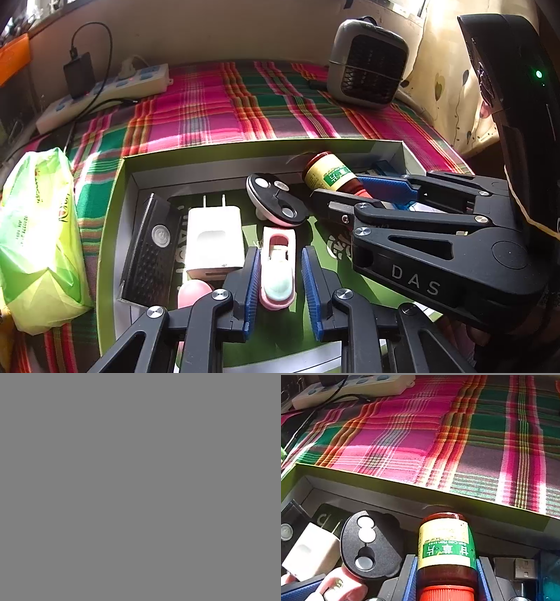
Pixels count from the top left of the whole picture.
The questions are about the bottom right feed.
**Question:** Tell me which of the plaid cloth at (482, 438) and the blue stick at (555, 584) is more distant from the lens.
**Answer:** the plaid cloth

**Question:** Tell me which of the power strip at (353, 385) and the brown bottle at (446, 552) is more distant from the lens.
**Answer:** the power strip

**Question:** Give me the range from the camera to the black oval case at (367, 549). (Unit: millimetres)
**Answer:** 125 mm

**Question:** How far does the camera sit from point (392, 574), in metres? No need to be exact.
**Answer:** 0.12 m

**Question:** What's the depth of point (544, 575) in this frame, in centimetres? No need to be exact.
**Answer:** 9 cm

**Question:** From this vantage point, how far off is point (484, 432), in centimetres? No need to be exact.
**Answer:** 21 cm

